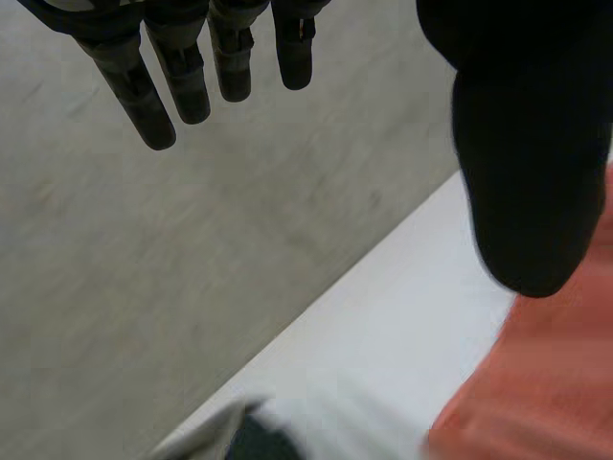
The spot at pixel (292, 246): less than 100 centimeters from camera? Yep
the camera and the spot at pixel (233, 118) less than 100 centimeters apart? Yep
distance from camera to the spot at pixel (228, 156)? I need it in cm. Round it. 65
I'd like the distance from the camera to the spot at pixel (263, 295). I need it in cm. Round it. 67
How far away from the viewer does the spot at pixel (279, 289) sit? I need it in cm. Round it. 68
